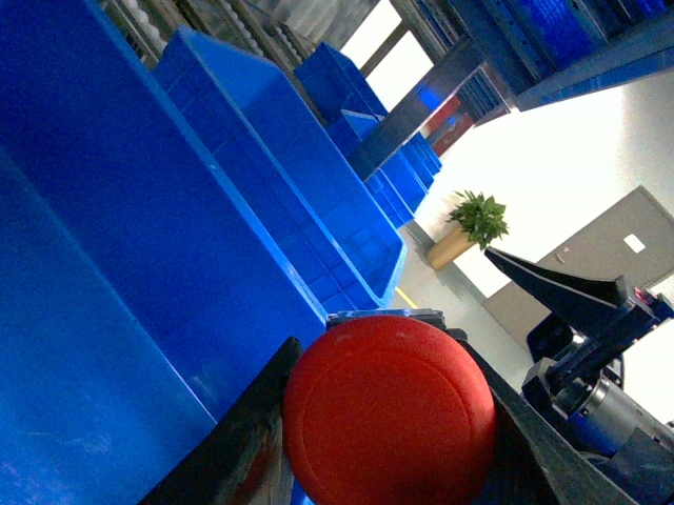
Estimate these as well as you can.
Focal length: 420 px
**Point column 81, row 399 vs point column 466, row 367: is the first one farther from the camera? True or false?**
true

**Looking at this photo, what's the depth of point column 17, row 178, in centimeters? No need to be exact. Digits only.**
40

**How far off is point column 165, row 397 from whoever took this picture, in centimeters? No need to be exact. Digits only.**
39

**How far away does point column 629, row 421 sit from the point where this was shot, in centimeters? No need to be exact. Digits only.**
27

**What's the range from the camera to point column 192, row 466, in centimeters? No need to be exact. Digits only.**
6

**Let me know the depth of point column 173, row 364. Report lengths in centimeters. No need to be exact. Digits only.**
42

